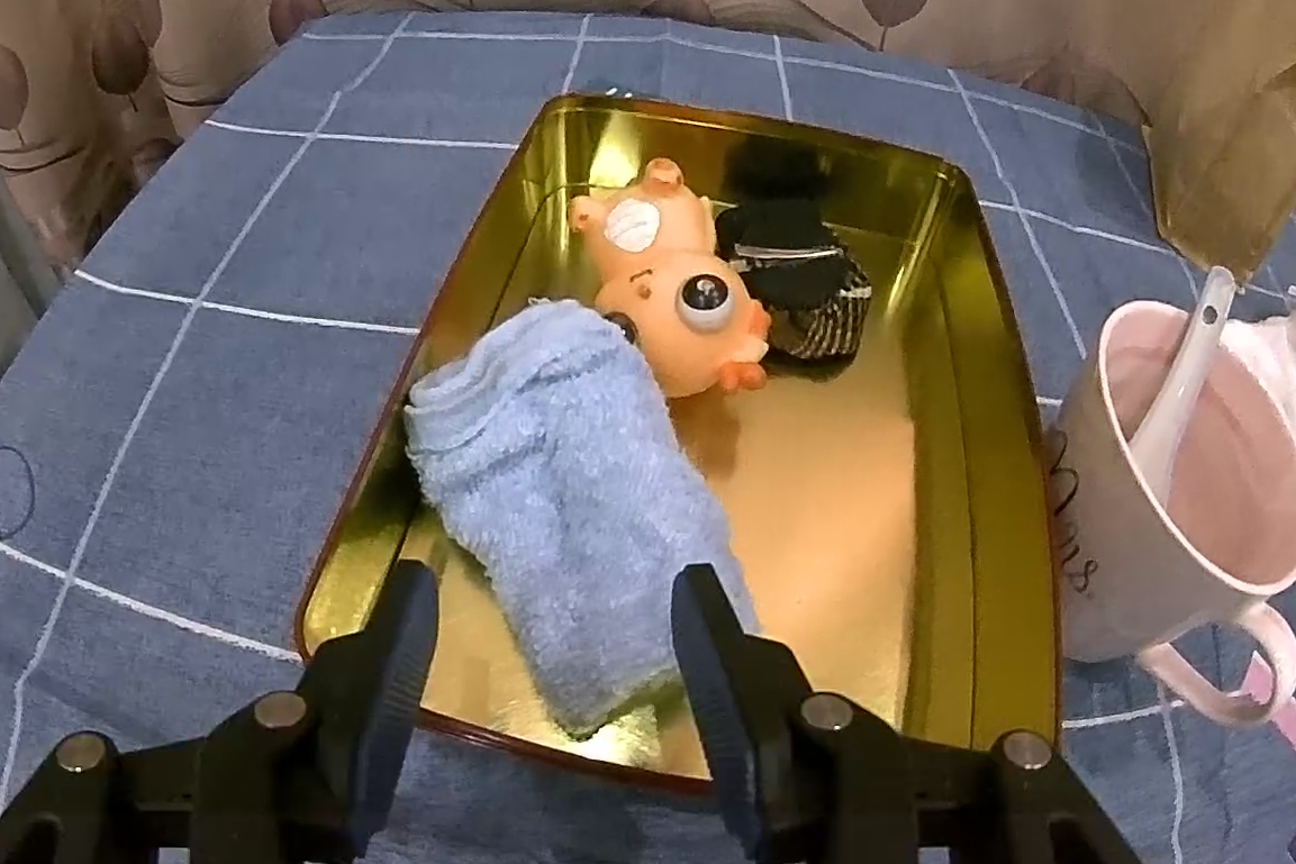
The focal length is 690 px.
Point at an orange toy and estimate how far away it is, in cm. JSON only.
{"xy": [673, 294], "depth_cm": 19.7}
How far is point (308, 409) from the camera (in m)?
0.232
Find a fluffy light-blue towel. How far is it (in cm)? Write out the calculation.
Pixel: (542, 442)
Edge pixels: (484, 563), (680, 450)
Size in pixels = √((680 − 484)² + (563 − 450)²) = 226 px
Actual size ≈ 5.7 cm
Distance from the camera = focal length × actual size ÷ size in pixels = 690 × 5.7 ÷ 226 = 17.4 cm
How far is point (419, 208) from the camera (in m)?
0.295
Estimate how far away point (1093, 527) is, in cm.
13.4
